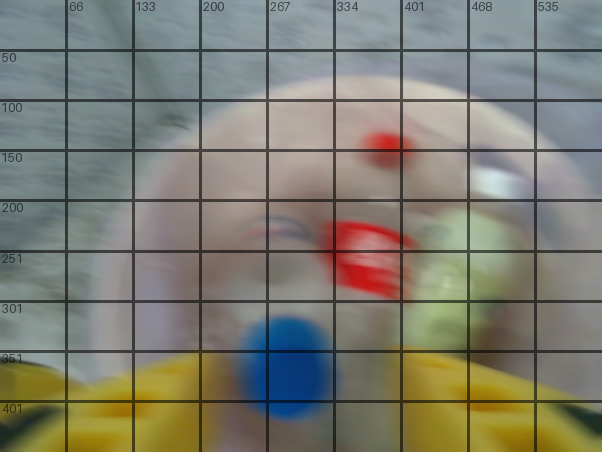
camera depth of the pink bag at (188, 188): 25.5 cm
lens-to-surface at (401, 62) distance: 36.9 cm
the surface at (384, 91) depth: 27.2 cm
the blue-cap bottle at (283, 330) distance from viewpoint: 11.8 cm
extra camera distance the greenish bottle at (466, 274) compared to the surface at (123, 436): 15.5 cm
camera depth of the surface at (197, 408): 7.5 cm
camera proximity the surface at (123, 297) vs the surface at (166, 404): the surface at (166, 404)
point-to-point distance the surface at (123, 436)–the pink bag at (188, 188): 21.3 cm
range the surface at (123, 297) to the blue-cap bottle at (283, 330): 12.1 cm
